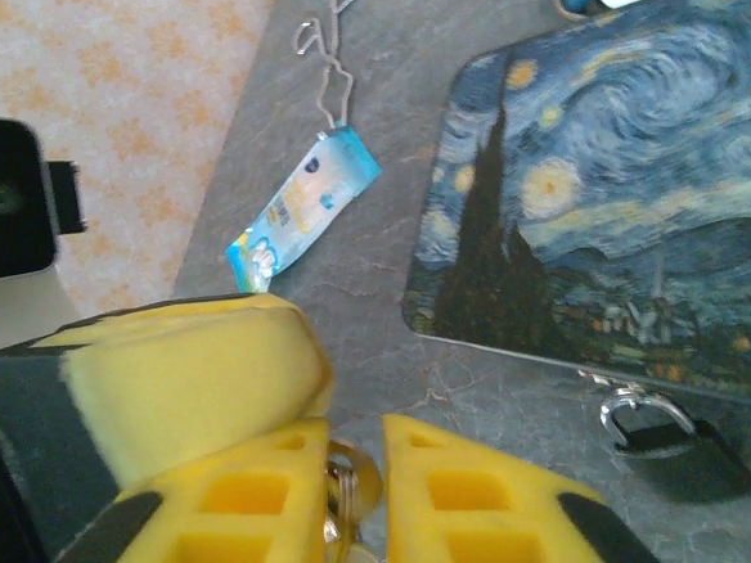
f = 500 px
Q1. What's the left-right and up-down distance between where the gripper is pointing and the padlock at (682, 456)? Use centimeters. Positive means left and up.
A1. -11, -6

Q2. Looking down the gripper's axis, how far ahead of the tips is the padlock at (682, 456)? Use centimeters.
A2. 5

